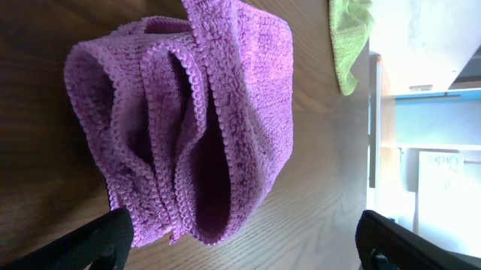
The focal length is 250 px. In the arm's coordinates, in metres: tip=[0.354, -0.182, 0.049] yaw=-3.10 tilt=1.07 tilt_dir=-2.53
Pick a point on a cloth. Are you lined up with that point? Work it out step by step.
Cloth: at (179, 83)
Where the gripper would land if lowered vertically: (230, 219)
Offset right in the picture ≈ -0.018 m
Offset up in the picture ≈ 0.053 m
Picture right, in the arm's axes = (cos(yaw), sin(yaw)) = (cos(-3.10), sin(-3.10)) = (-0.999, -0.042)
Picture up, in the arm's axes = (-sin(yaw), cos(yaw)) = (0.042, -0.999)
Move = offset right × picture right + offset up × picture up = -0.018 × (-0.999, -0.042) + 0.053 × (0.042, -0.999) = (0.020, -0.052) m
Goal = tip + move = (0.354, -0.182) + (0.020, -0.052) = (0.374, -0.234) m
Distance to move = √(0.020² + (-0.052)²) = 0.056 m
Lined up (within 0.02 m)? 0.056 ≥ 0.02, so no
